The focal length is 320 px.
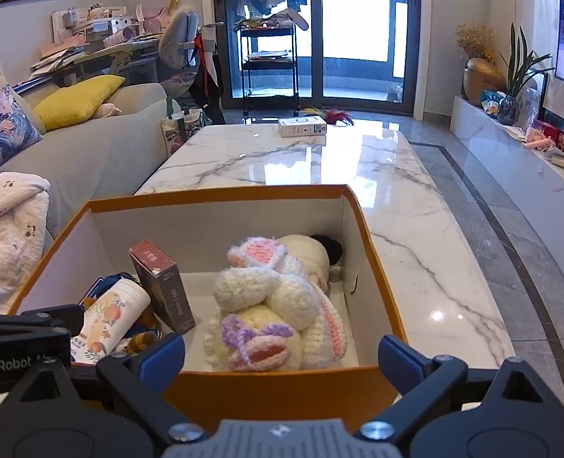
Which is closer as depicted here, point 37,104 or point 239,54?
point 37,104

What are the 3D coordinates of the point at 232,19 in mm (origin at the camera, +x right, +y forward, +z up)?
(-416, 2338, 1792)

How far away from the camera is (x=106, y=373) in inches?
2.81

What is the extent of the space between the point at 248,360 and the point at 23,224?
73.7cm

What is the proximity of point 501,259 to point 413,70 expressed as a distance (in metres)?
1.966

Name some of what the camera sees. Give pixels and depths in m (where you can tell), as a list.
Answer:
- carton [161, 288]: 0.261 m
- white plush [310, 254]
- crocheted cream toy [270, 315]: 0.174 m
- small white box [302, 127]: 0.771 m

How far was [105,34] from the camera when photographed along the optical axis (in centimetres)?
161.2

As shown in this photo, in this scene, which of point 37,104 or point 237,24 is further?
point 237,24

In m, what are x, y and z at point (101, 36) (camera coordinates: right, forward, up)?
(-1.142, 1.591, 1.273)

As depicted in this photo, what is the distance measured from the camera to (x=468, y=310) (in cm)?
31.4

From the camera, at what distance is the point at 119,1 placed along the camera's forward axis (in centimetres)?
186.7

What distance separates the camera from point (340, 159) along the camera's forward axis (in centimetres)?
65.9

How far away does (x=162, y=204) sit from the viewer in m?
0.323

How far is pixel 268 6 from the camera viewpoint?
253.2 centimetres

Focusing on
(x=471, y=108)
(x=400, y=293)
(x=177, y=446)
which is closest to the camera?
(x=177, y=446)

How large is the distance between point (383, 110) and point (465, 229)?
176.7 cm

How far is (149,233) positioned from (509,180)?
1.680 m

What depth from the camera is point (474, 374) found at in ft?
0.244
